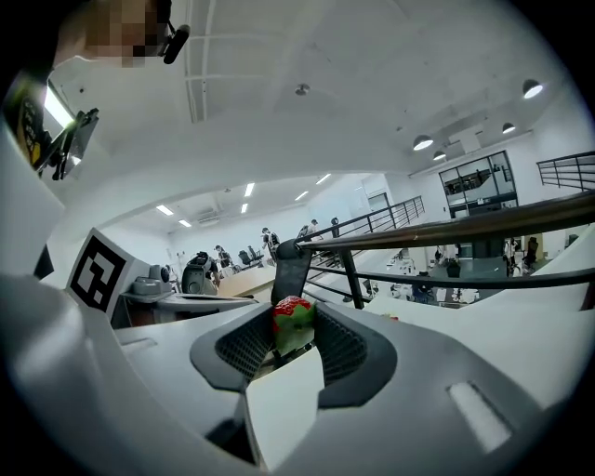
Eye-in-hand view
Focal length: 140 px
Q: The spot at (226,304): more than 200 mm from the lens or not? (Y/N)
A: N
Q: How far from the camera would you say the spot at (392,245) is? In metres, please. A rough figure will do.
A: 0.53 m
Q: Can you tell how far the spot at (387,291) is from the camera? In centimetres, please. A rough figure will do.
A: 339 cm
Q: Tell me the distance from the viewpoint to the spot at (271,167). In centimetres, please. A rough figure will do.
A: 227 cm
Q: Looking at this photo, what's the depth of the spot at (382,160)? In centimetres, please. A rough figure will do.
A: 365 cm
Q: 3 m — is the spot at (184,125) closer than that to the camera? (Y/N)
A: Y
